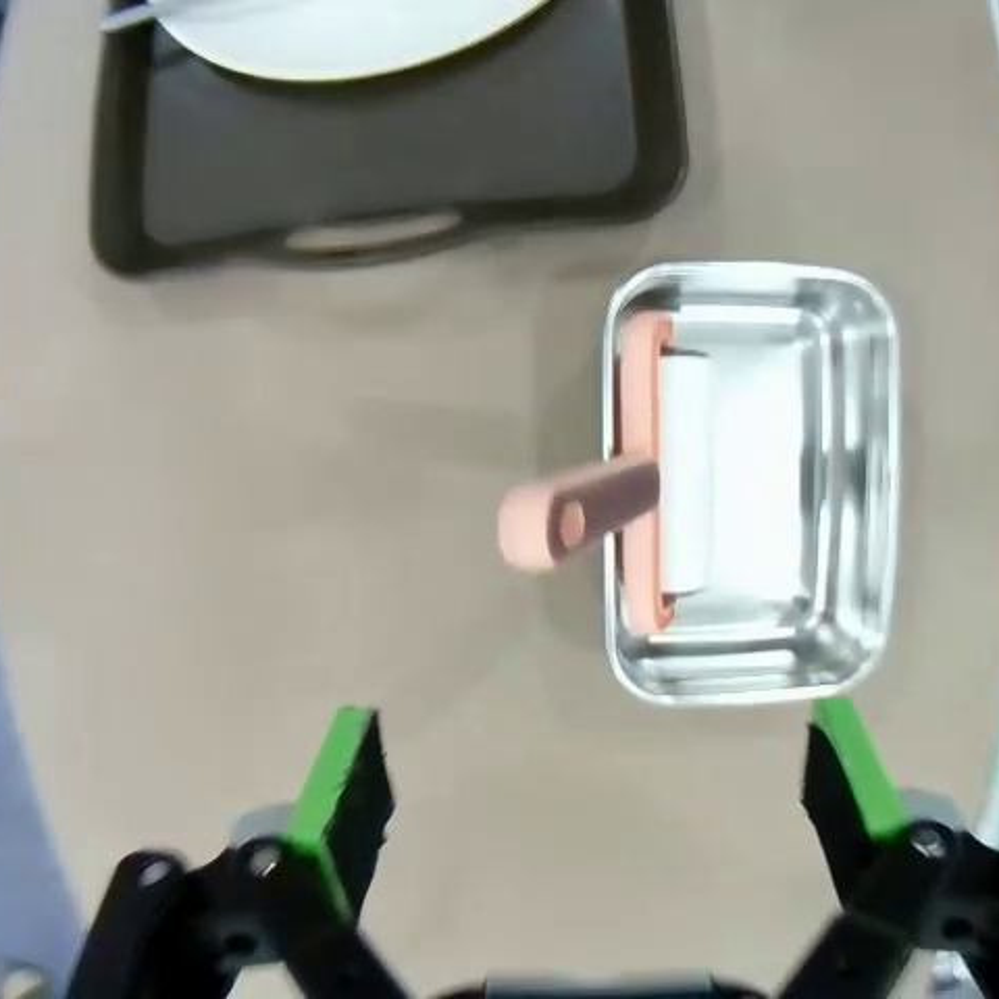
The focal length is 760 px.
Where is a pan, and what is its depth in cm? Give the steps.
Pixel: (848, 479)
Opposite edges: (750, 263), (750, 704)
Size in the image = 704 − 263 = 441 px
Actual size ≈ 18.7 cm
Depth = focal length × actual size / size in the image = 760 × 18.7 / 441 = 32.2 cm
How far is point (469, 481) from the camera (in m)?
0.353
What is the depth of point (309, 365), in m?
0.339
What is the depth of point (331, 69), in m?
0.294
